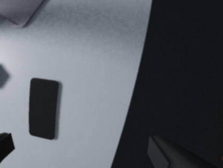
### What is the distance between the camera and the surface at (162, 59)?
122.3cm.

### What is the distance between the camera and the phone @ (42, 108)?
27.5cm.

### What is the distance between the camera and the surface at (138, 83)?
121.9cm.

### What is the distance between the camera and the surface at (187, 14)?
121.1cm.

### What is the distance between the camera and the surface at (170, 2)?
118.4cm.

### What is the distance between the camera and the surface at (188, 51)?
124.3cm.

